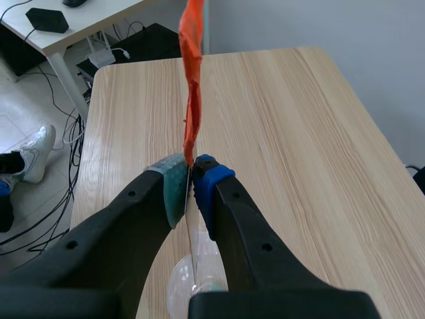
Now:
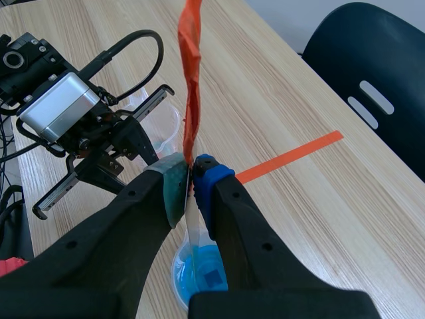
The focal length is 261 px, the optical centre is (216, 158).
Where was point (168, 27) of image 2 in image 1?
[259, 116]
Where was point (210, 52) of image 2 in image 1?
[302, 162]
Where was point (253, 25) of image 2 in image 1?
[362, 132]
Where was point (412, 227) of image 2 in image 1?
out of view
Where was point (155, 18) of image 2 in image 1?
[247, 102]
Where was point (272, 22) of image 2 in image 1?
[377, 103]
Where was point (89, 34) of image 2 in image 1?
[174, 110]
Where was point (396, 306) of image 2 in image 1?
out of view
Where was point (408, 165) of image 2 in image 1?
out of view
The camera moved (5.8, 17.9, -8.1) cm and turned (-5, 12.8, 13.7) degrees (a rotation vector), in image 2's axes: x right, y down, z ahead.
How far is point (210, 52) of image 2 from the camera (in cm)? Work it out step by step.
In image 1: (302, 162)
Lens distortion: small
Corrected for the turn = (302, 162) rotated by (5, -12.8, -13.7) degrees = (238, 127)
Parallax in y = 127 - 52 = 75 px
Pixels from centre = 127 - 158 = -31 px
Depth = (focal length × move down - pixels from centre × move ahead) / parallax = (261 × 17.9 - (-31) × (-8.1)) / 75 = (4671.9 - 251.1) / 75 = 4420.8 / 75 = 58.9 cm
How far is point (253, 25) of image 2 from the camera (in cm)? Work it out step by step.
In image 1: (362, 132)
Lens distortion: small
Corrected for the turn = (362, 132) rotated by (5, -12.8, -13.7) degrees = (283, 87)
Parallax in y = 87 - 25 = 62 px
Pixels from centre = 87 - 158 = -71 px
Depth = (focal length × move down - pixels from centre × move ahead) / parallax = (261 × 17.9 - (-71) × (-8.1)) / 62 = (4671.9 - 575.1) / 62 = 4096.8 / 62 = 66.1 cm
